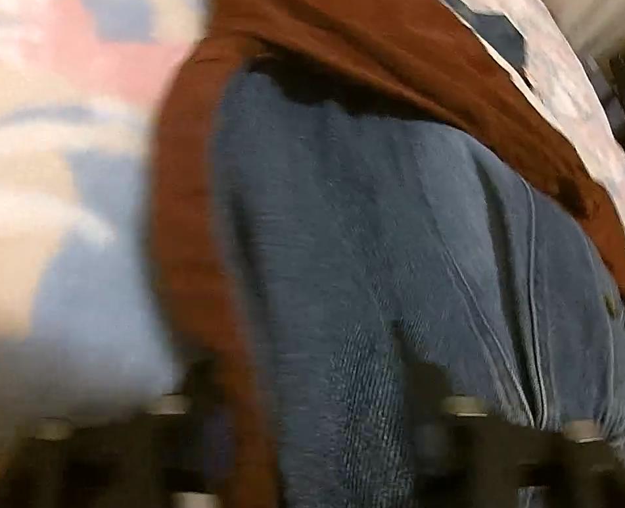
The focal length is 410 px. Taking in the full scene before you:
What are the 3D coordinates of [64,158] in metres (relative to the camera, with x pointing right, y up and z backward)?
(-0.086, 0.032, -0.119)

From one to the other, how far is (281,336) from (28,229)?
0.282ft

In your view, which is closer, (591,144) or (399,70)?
(399,70)

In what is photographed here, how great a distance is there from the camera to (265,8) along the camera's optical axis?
0.17 meters

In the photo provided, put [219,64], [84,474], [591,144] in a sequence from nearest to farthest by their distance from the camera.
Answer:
[84,474] → [219,64] → [591,144]

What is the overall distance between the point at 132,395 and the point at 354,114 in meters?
0.14

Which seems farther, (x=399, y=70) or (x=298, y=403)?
(x=399, y=70)

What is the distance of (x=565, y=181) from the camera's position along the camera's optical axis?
302 millimetres

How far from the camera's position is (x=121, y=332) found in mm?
110

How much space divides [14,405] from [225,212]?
9.0cm

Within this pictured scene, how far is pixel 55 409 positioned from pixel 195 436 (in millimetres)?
49

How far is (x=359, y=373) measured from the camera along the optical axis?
117mm

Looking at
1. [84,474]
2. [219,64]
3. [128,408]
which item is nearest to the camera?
[84,474]

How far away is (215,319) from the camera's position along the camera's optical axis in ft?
0.37

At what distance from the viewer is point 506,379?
14.2 centimetres

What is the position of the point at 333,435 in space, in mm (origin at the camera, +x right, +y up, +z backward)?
(6, -51, -107)

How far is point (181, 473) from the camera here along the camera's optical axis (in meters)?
0.07

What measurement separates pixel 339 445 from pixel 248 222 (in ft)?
0.24

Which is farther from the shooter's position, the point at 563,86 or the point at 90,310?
the point at 563,86

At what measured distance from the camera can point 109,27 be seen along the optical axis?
149mm

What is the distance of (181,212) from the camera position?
0.405 ft

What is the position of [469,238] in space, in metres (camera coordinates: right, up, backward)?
(0.068, 0.006, -0.168)

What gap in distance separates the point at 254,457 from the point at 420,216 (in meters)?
0.11
